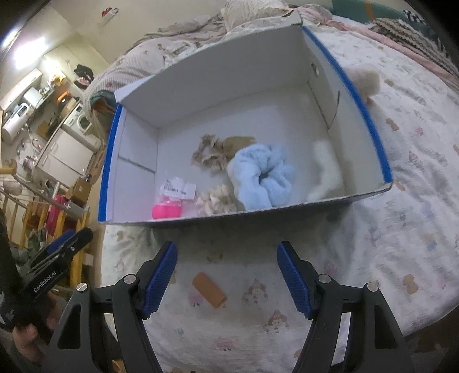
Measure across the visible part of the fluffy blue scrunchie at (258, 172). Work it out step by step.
True span: about 8.0 cm
Edges: (252, 145), (272, 206)
Span in pixels = sqrt((272 - 252)^2 + (206 - 145)^2) = 64 px
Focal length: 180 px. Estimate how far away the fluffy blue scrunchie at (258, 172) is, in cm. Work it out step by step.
Distance from the camera = focal length * true span / span in pixels = 180 * 8.0 / 64 = 22.5 cm
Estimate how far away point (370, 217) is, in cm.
16.4
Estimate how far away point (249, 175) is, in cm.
19.7
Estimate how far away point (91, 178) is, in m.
1.856
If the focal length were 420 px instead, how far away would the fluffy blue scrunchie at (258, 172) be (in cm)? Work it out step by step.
Distance from the camera = focal length * true span / span in pixels = 420 * 8.0 / 64 = 52.5 cm
